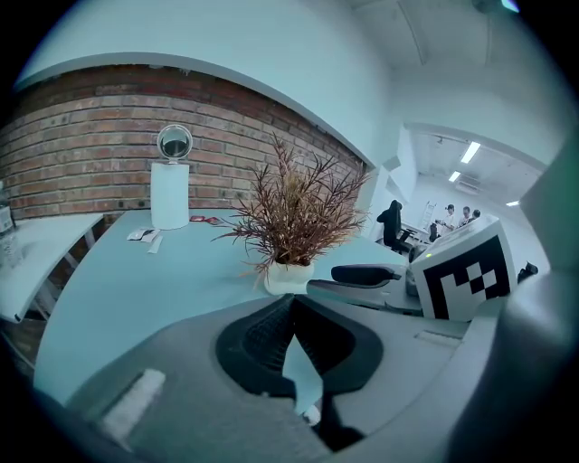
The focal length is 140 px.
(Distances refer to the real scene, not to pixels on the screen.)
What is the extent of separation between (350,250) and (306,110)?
0.79m

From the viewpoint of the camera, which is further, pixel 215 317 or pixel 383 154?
pixel 383 154

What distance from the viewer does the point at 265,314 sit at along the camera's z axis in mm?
72

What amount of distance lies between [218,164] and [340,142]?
40.36 inches

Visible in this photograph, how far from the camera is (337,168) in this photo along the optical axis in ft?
3.71

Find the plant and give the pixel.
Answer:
(290, 212)

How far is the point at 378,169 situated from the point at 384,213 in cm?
107.8

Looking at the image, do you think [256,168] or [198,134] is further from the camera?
[256,168]

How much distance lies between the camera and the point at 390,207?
2084mm

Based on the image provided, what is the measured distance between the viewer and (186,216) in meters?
0.42

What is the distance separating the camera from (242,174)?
0.69 metres

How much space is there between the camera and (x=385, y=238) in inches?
81.01

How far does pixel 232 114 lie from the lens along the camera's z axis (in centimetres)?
52.0

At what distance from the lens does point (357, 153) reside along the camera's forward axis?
1138 millimetres

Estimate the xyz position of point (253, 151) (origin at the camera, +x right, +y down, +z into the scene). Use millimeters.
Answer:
(-200, -428, 673)

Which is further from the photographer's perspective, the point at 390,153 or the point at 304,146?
the point at 390,153

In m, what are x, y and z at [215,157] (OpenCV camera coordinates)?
(-0.361, -0.350, 0.569)

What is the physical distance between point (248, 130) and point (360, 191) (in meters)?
1.48
